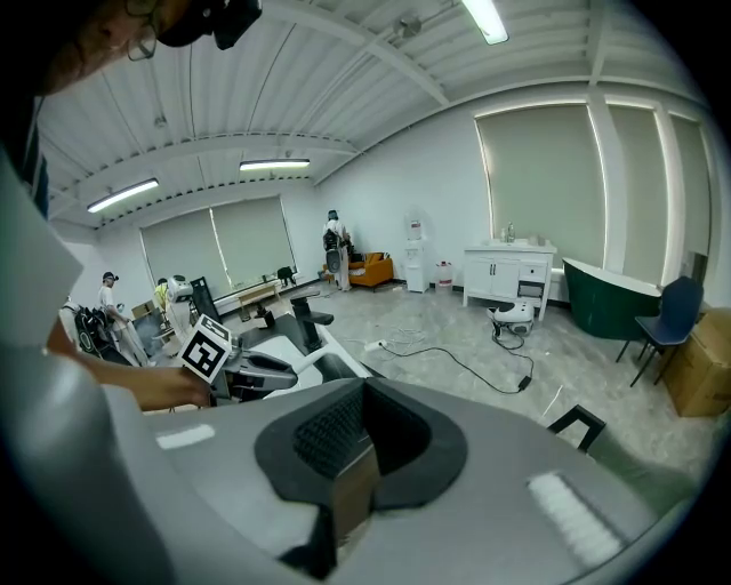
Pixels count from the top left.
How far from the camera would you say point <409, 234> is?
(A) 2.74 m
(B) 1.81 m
A
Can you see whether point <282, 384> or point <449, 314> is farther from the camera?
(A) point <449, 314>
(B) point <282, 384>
A
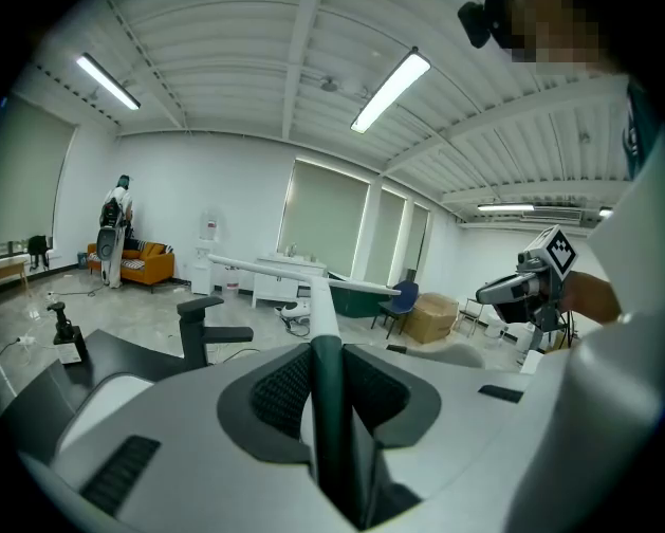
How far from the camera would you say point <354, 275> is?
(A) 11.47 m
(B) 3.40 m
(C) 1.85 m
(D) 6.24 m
B
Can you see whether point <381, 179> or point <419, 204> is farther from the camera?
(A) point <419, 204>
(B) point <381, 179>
A
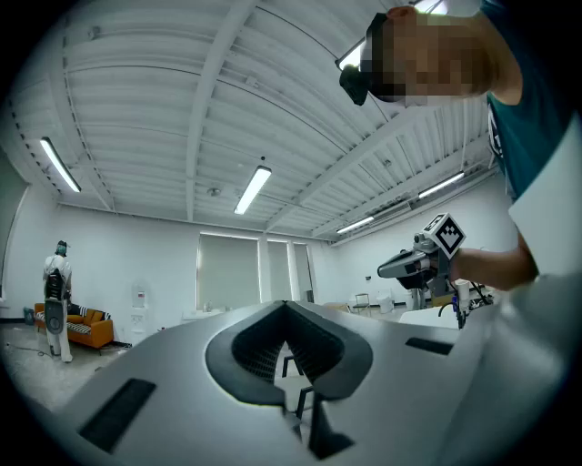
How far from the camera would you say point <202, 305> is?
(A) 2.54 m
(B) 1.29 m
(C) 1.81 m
A
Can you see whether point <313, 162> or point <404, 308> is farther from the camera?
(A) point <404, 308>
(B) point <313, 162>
A
